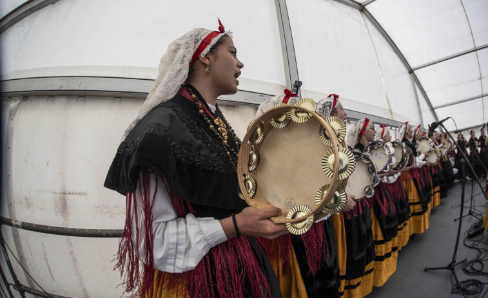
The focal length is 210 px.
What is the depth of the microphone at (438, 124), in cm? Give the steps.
Edges: (429, 130), (450, 117)
True size across the view ≈ 30.3 cm
Apparent size = √((450 − 429)² + (130 − 117)²) = 25 px
Depth = focal length × true size ÷ apparent size = 210 × 30.3 ÷ 25 = 254.5 cm
